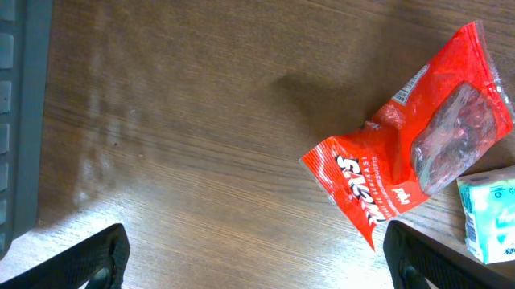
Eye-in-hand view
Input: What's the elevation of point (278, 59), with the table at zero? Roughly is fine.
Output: about 0 inches
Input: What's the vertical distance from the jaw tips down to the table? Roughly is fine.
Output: about 6 inches
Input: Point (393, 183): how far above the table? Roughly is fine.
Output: about 2 inches
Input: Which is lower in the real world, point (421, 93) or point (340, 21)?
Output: point (340, 21)
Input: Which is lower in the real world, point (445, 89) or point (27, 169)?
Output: point (27, 169)
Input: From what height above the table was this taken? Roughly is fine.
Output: about 10 inches
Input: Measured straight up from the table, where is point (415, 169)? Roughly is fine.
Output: about 2 inches
